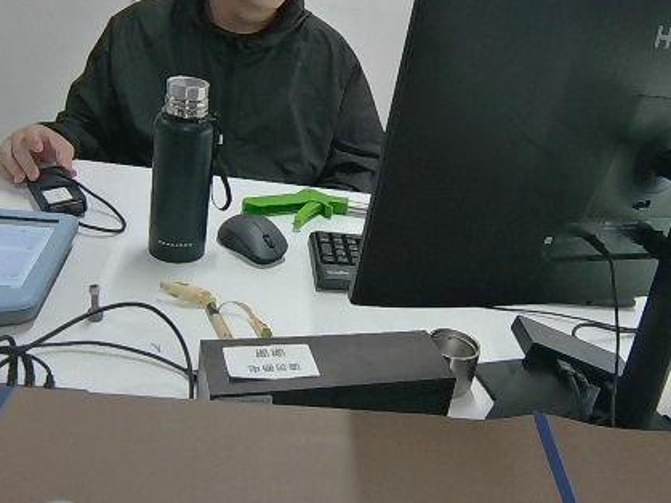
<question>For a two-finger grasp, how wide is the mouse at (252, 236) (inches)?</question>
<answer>2.3 in.</answer>
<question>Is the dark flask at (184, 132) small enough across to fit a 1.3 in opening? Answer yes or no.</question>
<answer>No.</answer>
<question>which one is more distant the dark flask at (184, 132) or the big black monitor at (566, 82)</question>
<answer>The dark flask.</answer>
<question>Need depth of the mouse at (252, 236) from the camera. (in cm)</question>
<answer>97.3 cm.</answer>
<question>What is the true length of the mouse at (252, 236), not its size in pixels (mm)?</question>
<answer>90 mm.</answer>
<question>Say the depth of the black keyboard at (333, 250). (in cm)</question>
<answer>99.3 cm.</answer>
